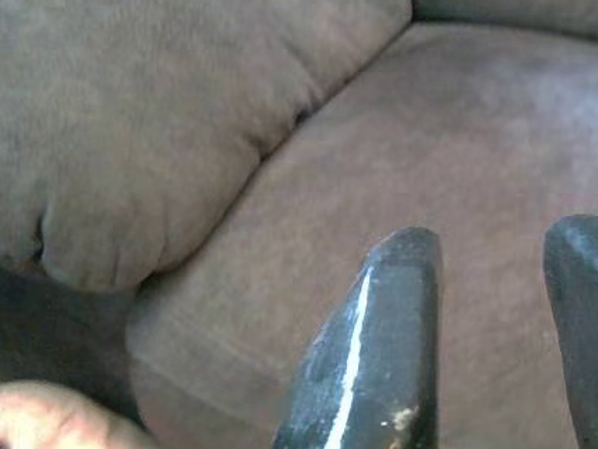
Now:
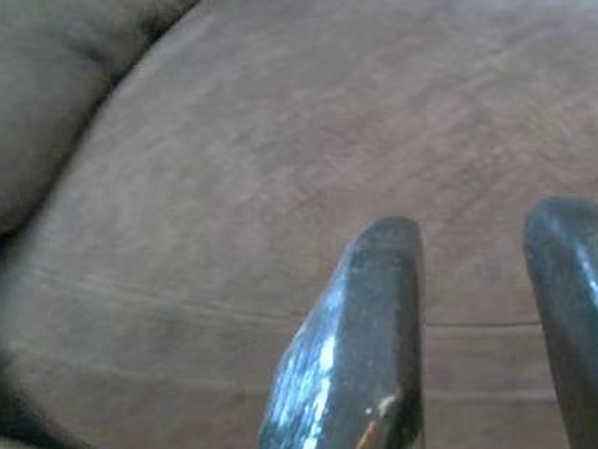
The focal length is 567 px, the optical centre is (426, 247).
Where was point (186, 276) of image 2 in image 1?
[288, 352]
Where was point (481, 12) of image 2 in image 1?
[563, 208]
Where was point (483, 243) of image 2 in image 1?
[514, 401]
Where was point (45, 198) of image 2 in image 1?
[197, 254]
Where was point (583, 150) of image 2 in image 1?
out of view
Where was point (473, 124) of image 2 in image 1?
[533, 307]
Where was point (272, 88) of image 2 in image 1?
[389, 220]
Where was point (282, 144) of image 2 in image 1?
hidden
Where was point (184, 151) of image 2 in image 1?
[310, 251]
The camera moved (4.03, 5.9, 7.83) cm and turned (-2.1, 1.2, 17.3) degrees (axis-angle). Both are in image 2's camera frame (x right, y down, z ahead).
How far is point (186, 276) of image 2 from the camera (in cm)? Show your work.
Match in image 1: (288, 352)
Lens distortion: small
With the camera's turn undone = (288, 352) rotated by (2.1, -1.2, -17.3) degrees = (311, 369)
Disparity in x = 311 - 186 = 125 px
Pixels from centre = 311 - 426 = -115 px
Depth = (focal length × move right - pixels from centre × move ahead) / disparity = (567 × 4.03 - (-115) × 7.83) / 125 = (2285.01 - (-900.45)) / 125 = 3185.46 / 125 = 25.5 cm
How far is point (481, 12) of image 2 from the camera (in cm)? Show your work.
Match in image 1: (563, 208)
Lens distortion: small
With the camera's turn undone = (563, 208) rotated by (2.1, -1.2, -17.3) degrees = (530, 150)
Disparity in y = 150 - 12 = 138 px
Pixels from centre = 150 - 247 = -97 px
Depth = (focal length × move down - pixels from centre × move ahead) / disparity = (567 × 5.9 - (-97) × 7.83) / 138 = (3345.3 - (-759.51)) / 138 = 4104.81 / 138 = 29.7 cm
